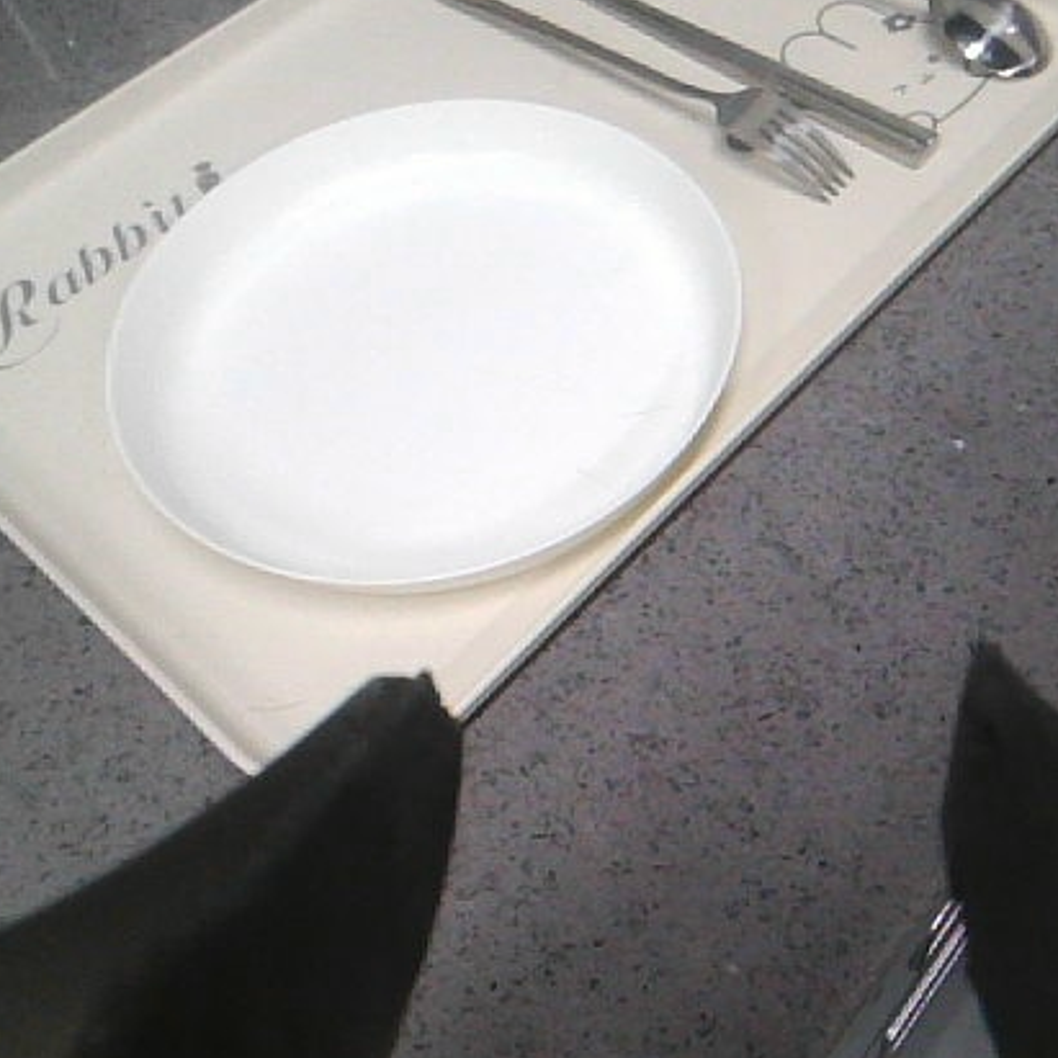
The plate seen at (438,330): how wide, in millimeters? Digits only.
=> 182
